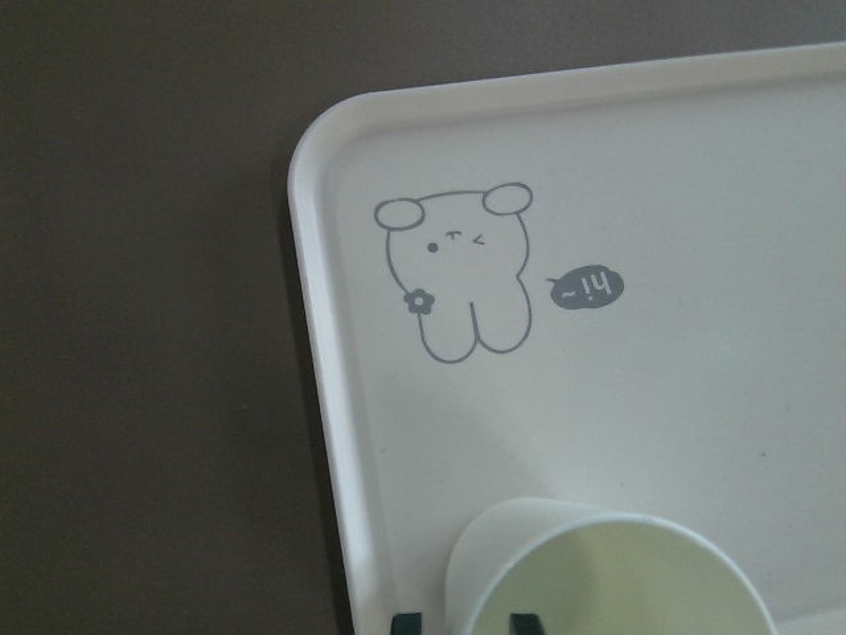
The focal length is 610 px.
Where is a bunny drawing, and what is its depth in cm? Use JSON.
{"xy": [456, 285], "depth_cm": 22.5}
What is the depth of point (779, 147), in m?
0.245
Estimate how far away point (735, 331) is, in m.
0.235
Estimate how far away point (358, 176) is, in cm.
22.5
